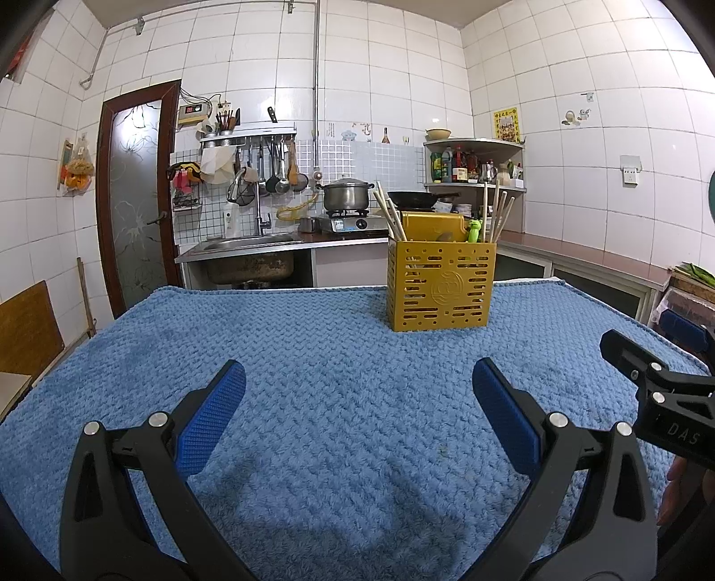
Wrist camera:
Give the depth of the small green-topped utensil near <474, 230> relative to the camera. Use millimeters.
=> approximately 417 millimeters
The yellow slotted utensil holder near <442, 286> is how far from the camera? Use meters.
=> approximately 0.372 meters
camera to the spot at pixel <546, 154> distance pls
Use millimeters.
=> approximately 1349 millimeters
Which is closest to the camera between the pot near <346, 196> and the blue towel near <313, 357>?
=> the blue towel
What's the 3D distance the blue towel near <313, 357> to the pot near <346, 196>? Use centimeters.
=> approximately 116.8 centimeters
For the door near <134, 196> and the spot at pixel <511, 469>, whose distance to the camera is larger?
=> the door near <134, 196>
